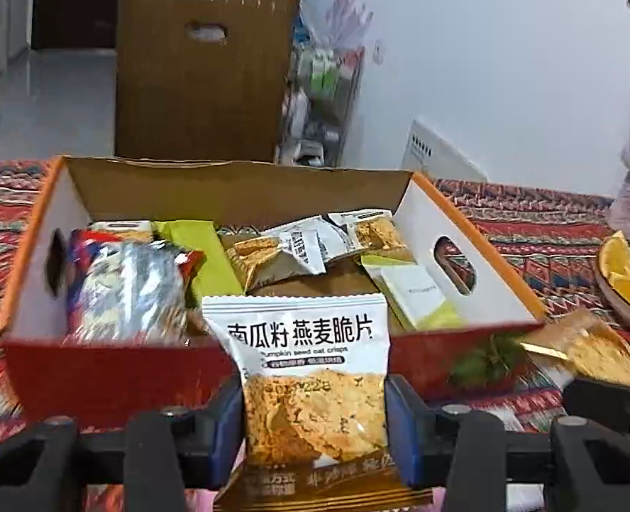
what is distance of the spot at (299, 509) to the camera 12.6 cm
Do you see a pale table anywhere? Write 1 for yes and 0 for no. 0
Estimate depth: the spot at (25, 6). 358.3 cm
Point to a pumpkin seed oat crisp packet. (311, 374)
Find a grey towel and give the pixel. I can't answer that: there isn't a grey towel in the photo.
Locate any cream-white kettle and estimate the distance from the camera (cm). No cream-white kettle in view, so I can't say.
Any orange cardboard box in view? Write 1 for yes and 0 for no. 1
